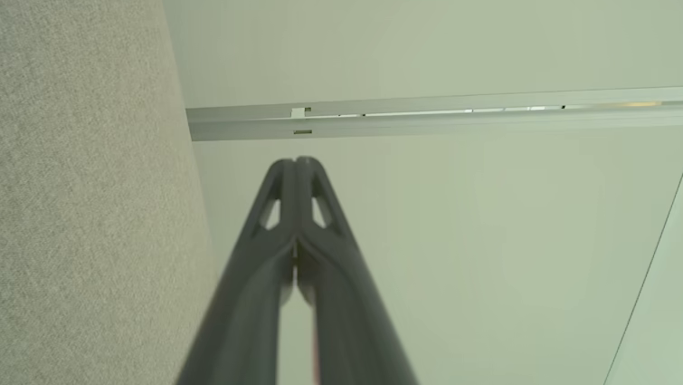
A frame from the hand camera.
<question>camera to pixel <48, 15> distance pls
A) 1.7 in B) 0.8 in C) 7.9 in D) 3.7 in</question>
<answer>C) 7.9 in</answer>
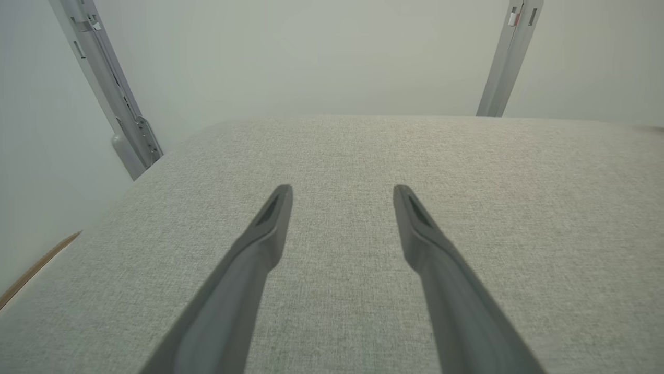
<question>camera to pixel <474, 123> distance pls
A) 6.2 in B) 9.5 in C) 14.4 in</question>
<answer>C) 14.4 in</answer>
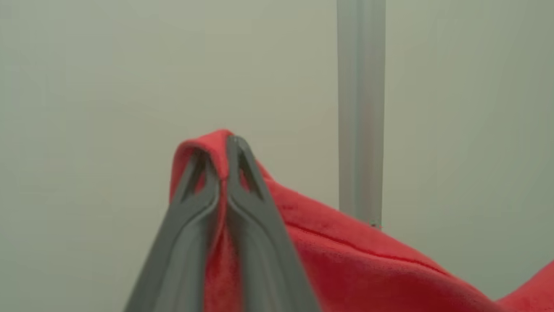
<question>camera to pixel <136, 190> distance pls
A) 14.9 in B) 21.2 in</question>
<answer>A) 14.9 in</answer>
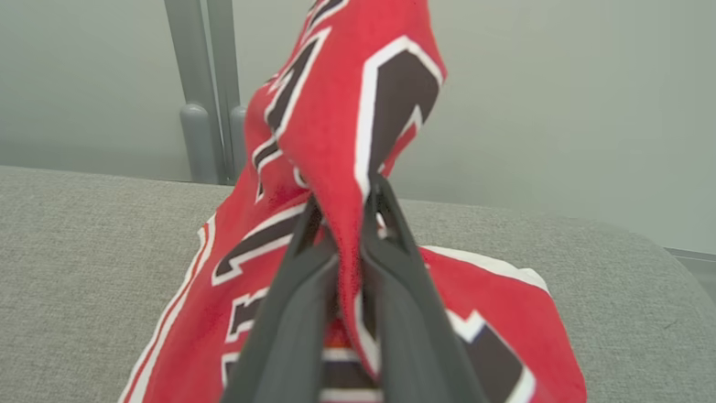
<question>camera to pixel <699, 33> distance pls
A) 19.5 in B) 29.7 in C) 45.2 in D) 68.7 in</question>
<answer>A) 19.5 in</answer>
